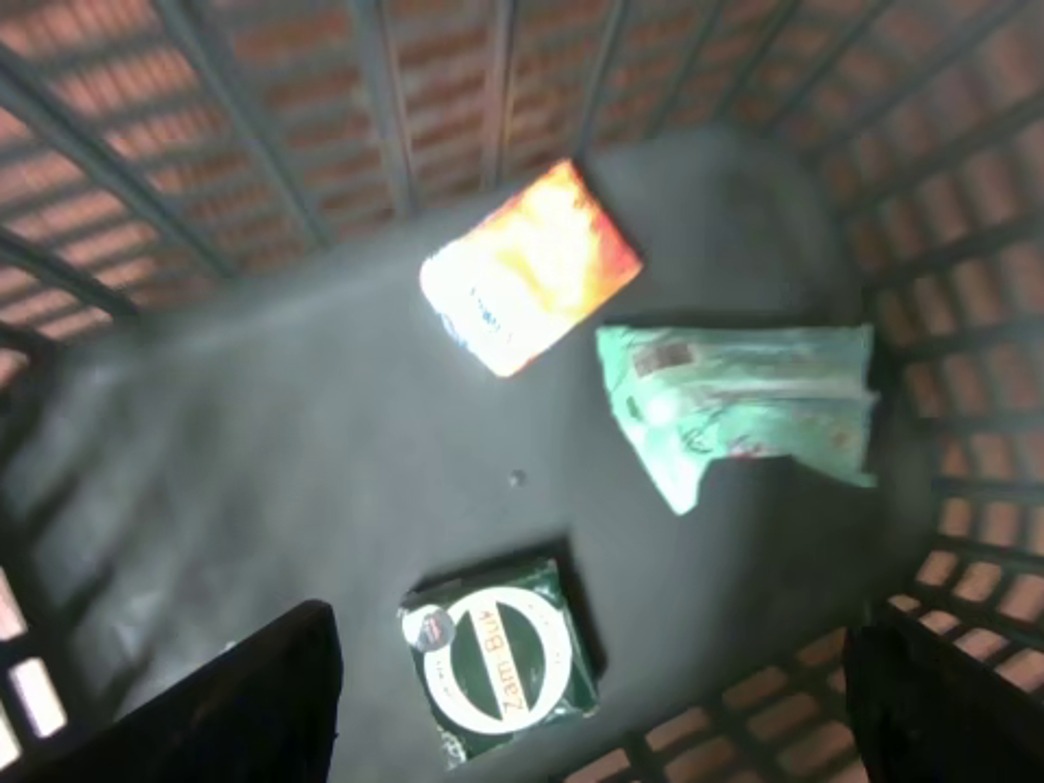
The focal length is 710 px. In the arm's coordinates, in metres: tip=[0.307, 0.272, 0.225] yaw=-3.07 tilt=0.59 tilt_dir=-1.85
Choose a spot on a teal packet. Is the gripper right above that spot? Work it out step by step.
Teal packet: at (721, 392)
Where the gripper would land: (471, 515)
Offset right in the picture ≈ 0.095 m
Offset up in the picture ≈ 0.052 m
Picture right, in the arm's axes = (cos(yaw), sin(yaw)) = (cos(-3.07), sin(-3.07)) = (-0.997, -0.072)
Picture up, in the arm's axes = (-sin(yaw), cos(yaw)) = (0.072, -0.997)
Move = offset right × picture right + offset up × picture up = 0.095 × (-0.997, -0.072) + 0.052 × (0.072, -0.997) = (-0.091, -0.059) m
Target = tip + move = (0.307, 0.272) + (-0.091, -0.059) = (0.216, 0.213) m
Length of the move = √((-0.091)² + (-0.059)²) = 0.108 m
Lined up (within 0.02 m)? 0.108 ≥ 0.02, so no
